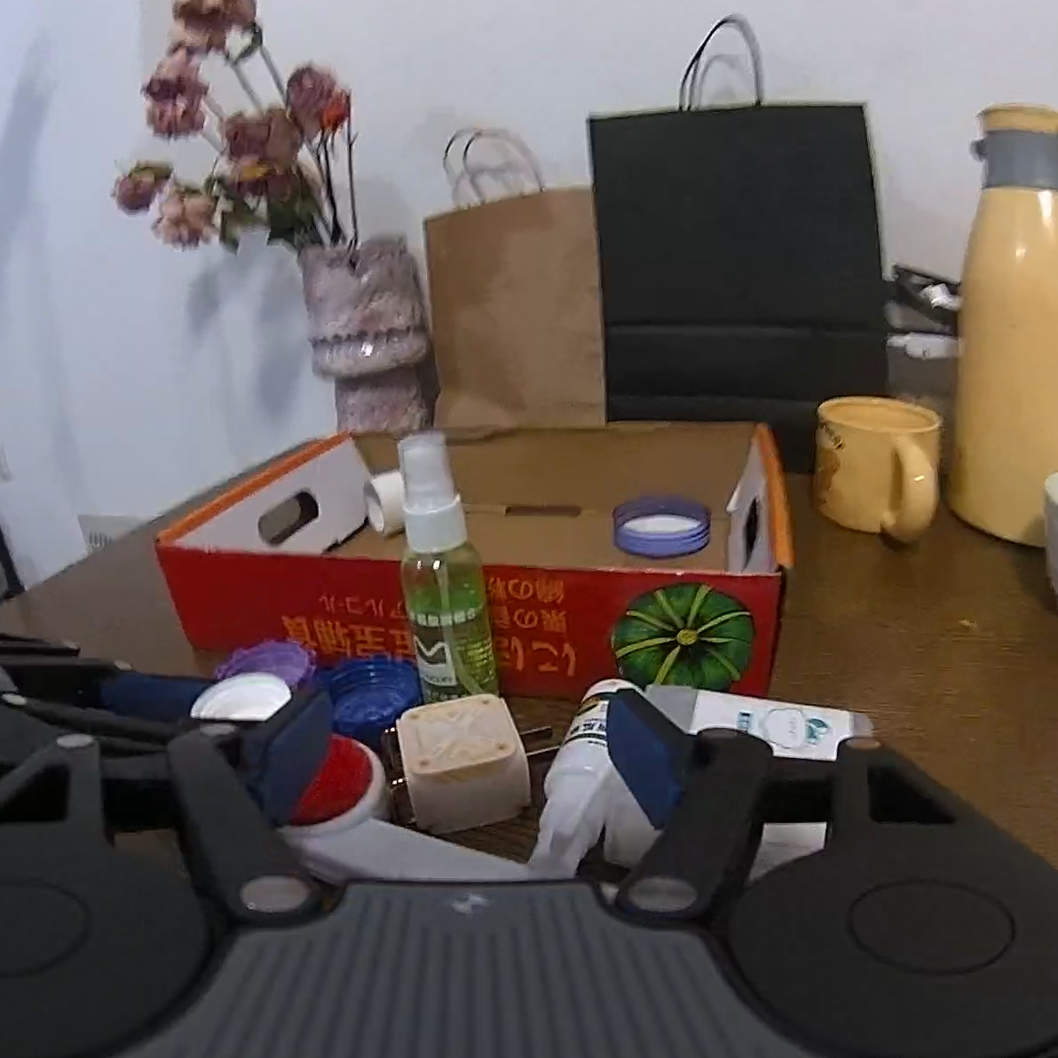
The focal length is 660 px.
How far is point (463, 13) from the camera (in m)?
0.57
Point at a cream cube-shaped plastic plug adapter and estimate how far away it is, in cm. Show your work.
Location: (466, 761)
Endpoints: (404, 777), (524, 749)
Span in the image = sqrt((524 - 404)**2 + (777 - 749)**2) = 123 px
Real span ~ 4.3 cm
Distance from the camera = focal length * real span / span in the image = 660 * 4.3 / 123 = 23.1 cm
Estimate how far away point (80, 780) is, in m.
0.07
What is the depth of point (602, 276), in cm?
54.7
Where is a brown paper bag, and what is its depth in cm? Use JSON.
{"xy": [515, 313], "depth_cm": 63.7}
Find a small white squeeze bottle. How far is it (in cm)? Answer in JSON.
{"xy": [590, 779], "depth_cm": 20.3}
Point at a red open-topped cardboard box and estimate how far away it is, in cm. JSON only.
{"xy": [558, 629], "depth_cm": 27.8}
